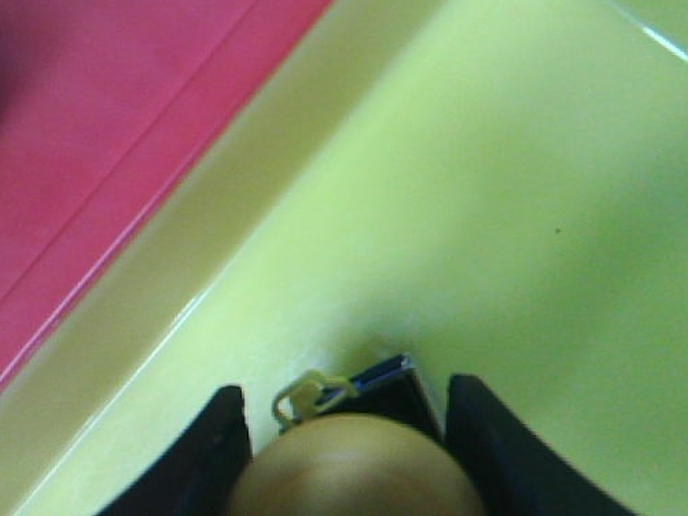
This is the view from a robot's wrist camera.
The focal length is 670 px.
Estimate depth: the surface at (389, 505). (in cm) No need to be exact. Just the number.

9

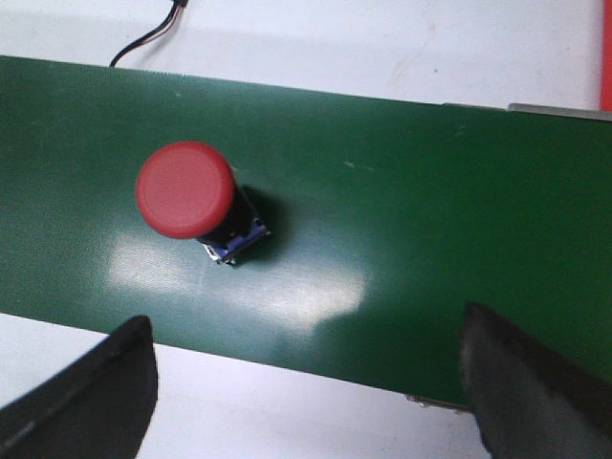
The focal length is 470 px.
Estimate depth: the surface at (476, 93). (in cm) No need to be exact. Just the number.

32

